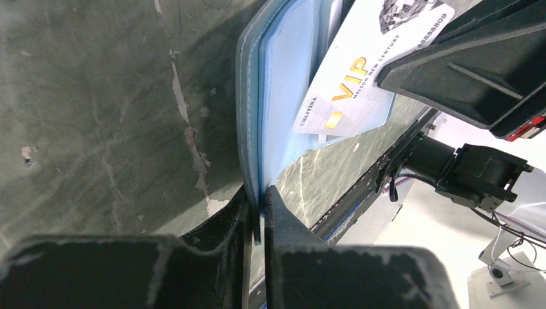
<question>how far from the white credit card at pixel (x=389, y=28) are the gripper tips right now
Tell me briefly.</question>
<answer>Right now, the white credit card at pixel (x=389, y=28) is 0.102 m from the gripper tips.</answer>
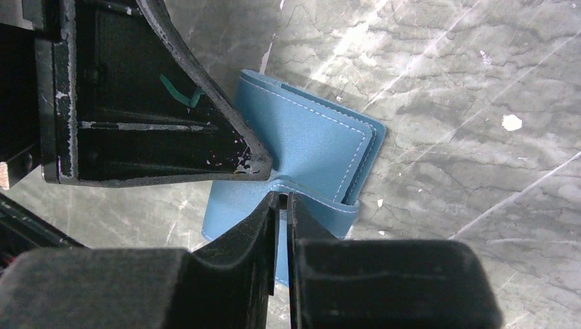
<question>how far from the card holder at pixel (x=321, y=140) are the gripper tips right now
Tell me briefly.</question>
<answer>Right now, the card holder at pixel (x=321, y=140) is 0.036 m from the gripper tips.</answer>
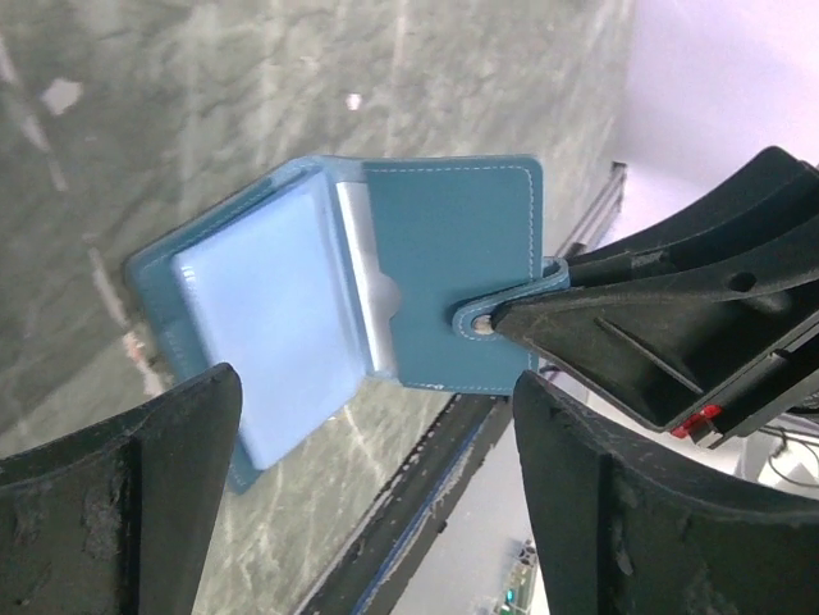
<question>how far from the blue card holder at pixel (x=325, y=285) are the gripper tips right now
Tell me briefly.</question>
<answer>Right now, the blue card holder at pixel (x=325, y=285) is 0.062 m from the gripper tips.</answer>
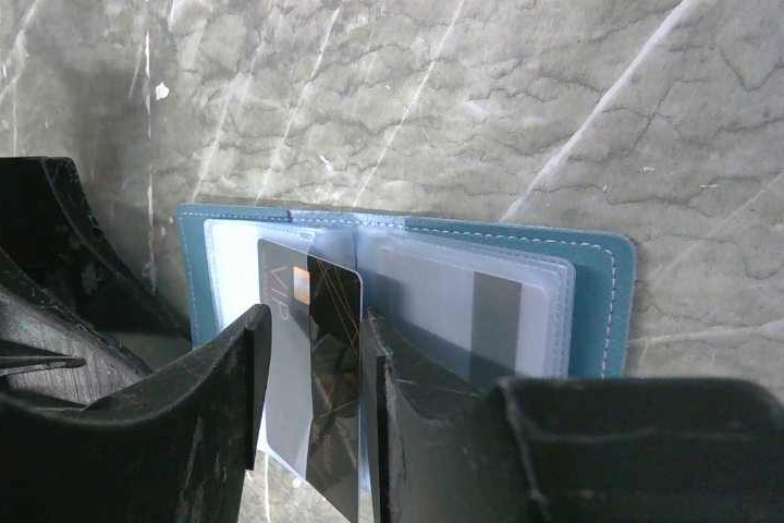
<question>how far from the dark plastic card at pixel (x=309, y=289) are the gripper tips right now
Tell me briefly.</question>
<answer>Right now, the dark plastic card at pixel (x=309, y=289) is 0.010 m from the gripper tips.</answer>
